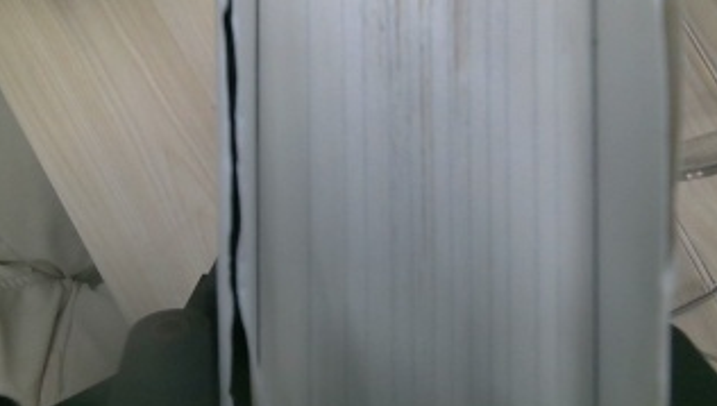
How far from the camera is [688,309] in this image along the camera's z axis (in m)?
0.27

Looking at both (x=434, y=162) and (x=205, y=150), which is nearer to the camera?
(x=434, y=162)

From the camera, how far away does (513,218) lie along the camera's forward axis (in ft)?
0.22

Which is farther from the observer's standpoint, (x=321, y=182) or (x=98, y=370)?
(x=98, y=370)

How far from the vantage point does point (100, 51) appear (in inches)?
11.24

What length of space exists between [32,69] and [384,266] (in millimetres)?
311

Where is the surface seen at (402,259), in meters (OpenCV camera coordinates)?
(0.006, 0.008, 0.066)

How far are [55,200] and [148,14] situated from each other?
17.7cm

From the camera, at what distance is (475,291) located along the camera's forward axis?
0.215ft

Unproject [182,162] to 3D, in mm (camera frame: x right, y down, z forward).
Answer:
(-102, -24, 281)

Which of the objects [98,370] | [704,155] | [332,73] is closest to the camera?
[332,73]

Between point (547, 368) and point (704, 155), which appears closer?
point (547, 368)

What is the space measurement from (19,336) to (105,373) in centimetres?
6.7

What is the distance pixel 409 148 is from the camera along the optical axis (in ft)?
0.21

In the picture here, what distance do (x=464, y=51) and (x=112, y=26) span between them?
0.28 meters

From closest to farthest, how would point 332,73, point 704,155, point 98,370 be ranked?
point 332,73 → point 704,155 → point 98,370

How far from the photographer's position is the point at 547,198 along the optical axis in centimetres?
6.6

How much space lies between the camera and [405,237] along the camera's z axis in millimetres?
66

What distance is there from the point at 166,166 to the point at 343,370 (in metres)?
0.25

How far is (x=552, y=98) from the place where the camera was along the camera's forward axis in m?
0.07

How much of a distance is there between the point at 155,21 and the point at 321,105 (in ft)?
0.87

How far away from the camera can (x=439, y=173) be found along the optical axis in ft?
0.22

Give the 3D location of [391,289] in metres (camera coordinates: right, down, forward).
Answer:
(0.004, 0.012, 0.066)
